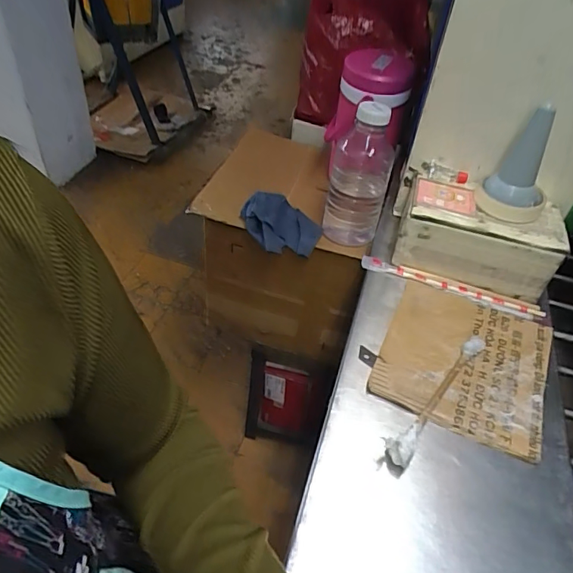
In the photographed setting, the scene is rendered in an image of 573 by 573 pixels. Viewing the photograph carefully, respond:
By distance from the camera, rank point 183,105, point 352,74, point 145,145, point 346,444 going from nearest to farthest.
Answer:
point 346,444 → point 352,74 → point 145,145 → point 183,105

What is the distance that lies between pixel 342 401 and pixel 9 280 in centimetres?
36.8

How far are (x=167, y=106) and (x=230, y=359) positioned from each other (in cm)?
179.2

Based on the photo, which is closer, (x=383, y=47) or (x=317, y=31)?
(x=383, y=47)

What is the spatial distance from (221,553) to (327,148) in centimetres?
76.4

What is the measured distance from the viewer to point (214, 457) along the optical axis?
0.337 m

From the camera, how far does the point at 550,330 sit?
58.7 centimetres

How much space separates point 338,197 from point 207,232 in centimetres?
25.3

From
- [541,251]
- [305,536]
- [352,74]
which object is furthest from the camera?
[352,74]

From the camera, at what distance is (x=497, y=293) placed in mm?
624

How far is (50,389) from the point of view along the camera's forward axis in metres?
0.200

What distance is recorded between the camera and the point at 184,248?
73.42 inches

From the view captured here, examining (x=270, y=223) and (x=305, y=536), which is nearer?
(x=305, y=536)

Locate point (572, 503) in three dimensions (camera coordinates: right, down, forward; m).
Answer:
(0.263, 0.199, 0.438)

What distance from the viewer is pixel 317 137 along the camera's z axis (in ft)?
3.384

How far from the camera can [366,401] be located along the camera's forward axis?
1.620ft

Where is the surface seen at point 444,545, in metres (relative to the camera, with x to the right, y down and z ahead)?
(0.130, 0.214, 0.393)

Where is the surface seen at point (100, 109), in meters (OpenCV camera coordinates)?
(-0.974, -0.930, 2.504)

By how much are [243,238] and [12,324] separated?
2.173 ft

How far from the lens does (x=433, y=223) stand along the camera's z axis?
595 mm

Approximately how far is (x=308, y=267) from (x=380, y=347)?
0.325 metres

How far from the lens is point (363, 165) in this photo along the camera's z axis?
0.750 metres

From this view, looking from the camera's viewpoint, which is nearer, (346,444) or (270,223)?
(346,444)
